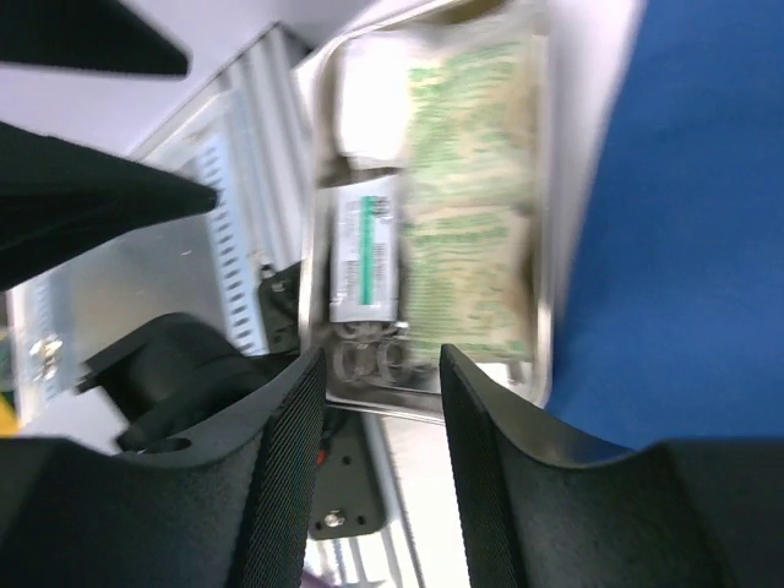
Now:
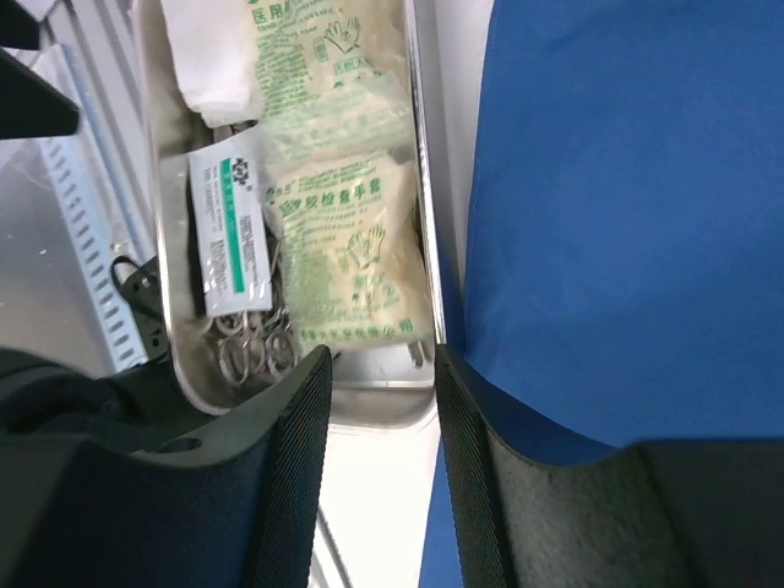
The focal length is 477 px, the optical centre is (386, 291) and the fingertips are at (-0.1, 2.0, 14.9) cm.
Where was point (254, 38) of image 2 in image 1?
[409, 107]
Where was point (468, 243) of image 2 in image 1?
[571, 286]
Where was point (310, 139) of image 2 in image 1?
[449, 189]
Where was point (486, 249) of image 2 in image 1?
[587, 290]
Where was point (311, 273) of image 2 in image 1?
[435, 295]
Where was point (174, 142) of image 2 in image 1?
[323, 177]
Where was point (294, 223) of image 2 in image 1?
[426, 253]
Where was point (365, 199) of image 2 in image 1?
[492, 241]
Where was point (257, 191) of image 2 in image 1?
[395, 225]
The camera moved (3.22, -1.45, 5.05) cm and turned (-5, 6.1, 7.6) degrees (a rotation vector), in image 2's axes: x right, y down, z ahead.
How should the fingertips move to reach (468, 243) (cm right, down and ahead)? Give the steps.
Match in image 1: (571, 286)
Lens distortion: small
With the camera's turn undone = (571, 286) rotated by (5, -6.1, -7.6) degrees = (511, 225)
Shift in x = 511 - 468 = 43 px
Pixels from centre = 511 - 386 = 125 px
Depth = (focal length * move right - pixels from centre * move ahead) / shift = (477 * 3.22 - 125 * 5.05) / 43 = (1535.94 - 631.25) / 43 = 904.69 / 43 = 21.0 cm
Right of the camera = (x - centre x) * depth / focal length = (468 - 386) * 21.0 / 477 = 3.6 cm
Down from the camera = (y - centre y) * depth / focal length = (243 - 291) * 21.0 / 477 = -2.1 cm
Offset = (right, down, depth) - fingertips = (3.6, -2.1, 21.0) - (-0.1, 2.0, 14.9) = (3.7, -4.1, 6.1) cm
Between the fingers? no
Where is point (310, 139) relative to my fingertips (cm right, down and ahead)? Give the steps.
Match in image 1: (449, 189)
Lens distortion: small
With the camera's turn undone = (449, 189) rotated by (5, -6.1, -7.6) degrees = (382, 141)
Shift in x = 382 - 310 = 72 px
Pixels from centre = 382 - 386 = -4 px
Depth = (focal length * move right - pixels from centre * move ahead) / shift = (477 * 3.22 - (-4) * 5.05) / 72 = (1535.94 - (-20.2)) / 72 = 1556.14 / 72 = 21.6 cm
Right of the camera = (x - centre x) * depth / focal length = (310 - 386) * 21.6 / 477 = -3.4 cm
Down from the camera = (y - centre y) * depth / focal length = (139 - 291) * 21.6 / 477 = -6.9 cm
Offset = (right, down, depth) - fingertips = (-3.4, -6.9, 21.6) - (-0.1, 2.0, 14.9) = (-3.3, -8.9, 6.7) cm
Between the fingers? no
